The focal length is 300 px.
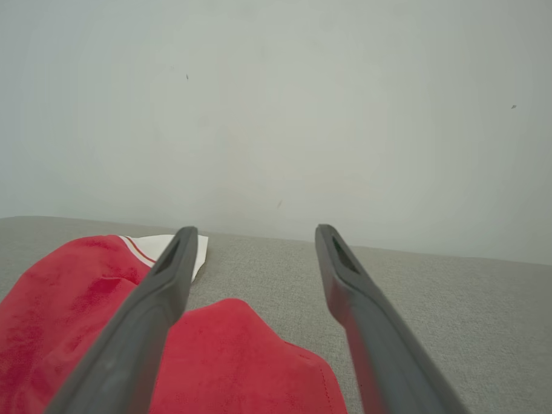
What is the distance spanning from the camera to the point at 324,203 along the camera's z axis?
60.0 centimetres

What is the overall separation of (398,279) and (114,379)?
1.156 feet

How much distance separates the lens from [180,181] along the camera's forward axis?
2.124 feet

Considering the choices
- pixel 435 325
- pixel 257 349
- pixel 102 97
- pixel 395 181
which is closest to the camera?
pixel 257 349

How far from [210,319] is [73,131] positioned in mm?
656

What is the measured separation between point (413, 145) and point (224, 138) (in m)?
0.353

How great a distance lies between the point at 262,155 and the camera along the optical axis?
594 mm

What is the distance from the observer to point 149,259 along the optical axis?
12.51 inches

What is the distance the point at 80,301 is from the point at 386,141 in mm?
516

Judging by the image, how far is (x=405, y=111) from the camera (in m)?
0.522

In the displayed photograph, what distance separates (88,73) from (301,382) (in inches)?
27.87

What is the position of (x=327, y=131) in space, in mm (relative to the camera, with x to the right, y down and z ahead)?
(96, -139, 557)

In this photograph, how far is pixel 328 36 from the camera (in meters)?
0.511

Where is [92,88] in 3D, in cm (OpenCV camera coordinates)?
(-38.7, -25.1, 62.1)

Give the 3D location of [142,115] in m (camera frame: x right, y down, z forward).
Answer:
(-0.278, -0.190, 0.617)

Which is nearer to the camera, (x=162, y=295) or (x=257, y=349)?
(x=162, y=295)

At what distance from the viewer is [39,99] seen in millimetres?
654

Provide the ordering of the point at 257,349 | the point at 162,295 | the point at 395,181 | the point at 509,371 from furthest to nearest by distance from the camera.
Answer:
the point at 395,181
the point at 509,371
the point at 257,349
the point at 162,295

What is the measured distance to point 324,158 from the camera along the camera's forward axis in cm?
57.3

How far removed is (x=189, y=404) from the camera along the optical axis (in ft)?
0.591

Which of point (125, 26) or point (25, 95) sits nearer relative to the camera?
point (125, 26)

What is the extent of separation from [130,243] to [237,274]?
13.0cm

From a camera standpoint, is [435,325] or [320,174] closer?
[435,325]
